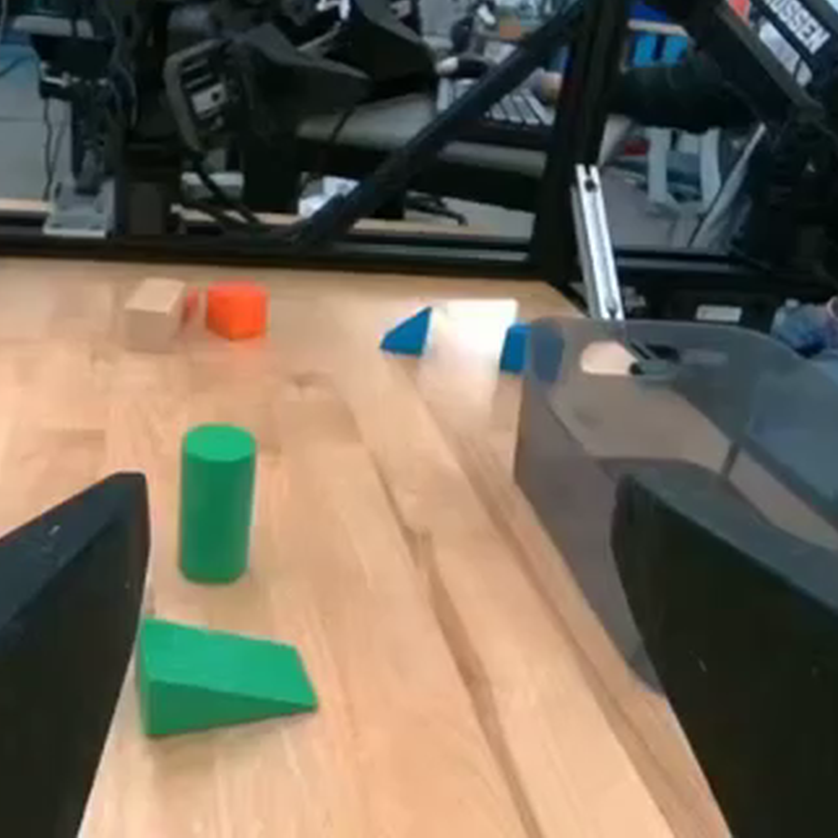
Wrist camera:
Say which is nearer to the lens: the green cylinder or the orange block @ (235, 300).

green cylinder

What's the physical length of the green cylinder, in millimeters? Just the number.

65

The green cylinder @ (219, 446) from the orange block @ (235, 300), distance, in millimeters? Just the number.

253

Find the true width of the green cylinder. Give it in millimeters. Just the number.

27

